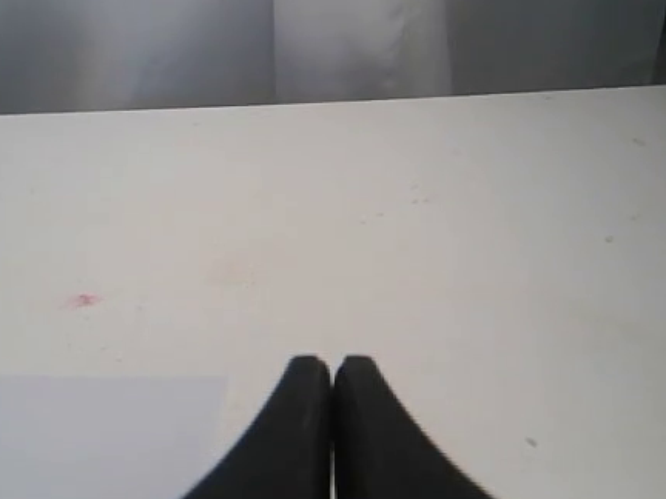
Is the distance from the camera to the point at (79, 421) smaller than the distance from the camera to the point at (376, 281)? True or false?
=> True
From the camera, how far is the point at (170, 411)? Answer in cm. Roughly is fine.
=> ~37 centimetres
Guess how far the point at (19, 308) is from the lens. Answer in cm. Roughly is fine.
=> ~44 centimetres
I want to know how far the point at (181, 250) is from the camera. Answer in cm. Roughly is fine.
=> ~49 centimetres
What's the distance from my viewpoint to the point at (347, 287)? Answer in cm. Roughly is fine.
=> ~45 centimetres
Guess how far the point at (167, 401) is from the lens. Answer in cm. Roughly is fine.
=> ~38 centimetres
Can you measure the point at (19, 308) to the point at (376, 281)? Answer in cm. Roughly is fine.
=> ~21 centimetres
